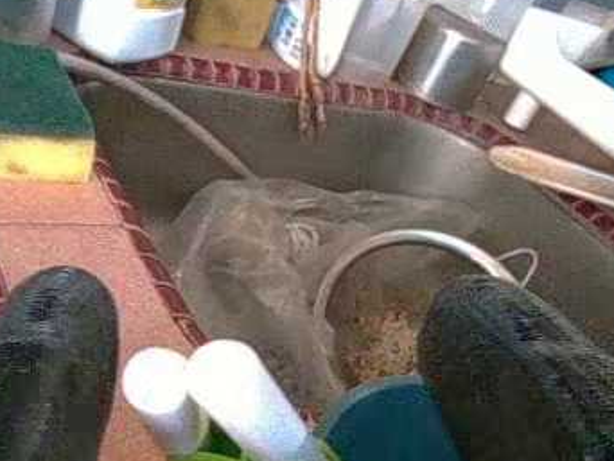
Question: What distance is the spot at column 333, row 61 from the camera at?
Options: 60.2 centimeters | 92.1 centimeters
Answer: 60.2 centimeters

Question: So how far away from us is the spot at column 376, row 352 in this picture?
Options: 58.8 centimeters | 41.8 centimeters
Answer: 58.8 centimeters

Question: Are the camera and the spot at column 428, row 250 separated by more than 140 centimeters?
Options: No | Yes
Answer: No

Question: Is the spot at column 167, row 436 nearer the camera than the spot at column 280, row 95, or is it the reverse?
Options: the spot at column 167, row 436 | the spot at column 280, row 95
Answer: the spot at column 167, row 436

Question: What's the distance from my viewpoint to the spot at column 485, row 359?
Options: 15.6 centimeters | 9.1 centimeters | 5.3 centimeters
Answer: 9.1 centimeters

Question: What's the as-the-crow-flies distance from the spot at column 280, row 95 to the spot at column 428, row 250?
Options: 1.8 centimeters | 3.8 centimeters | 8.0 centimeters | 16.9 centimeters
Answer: 16.9 centimeters

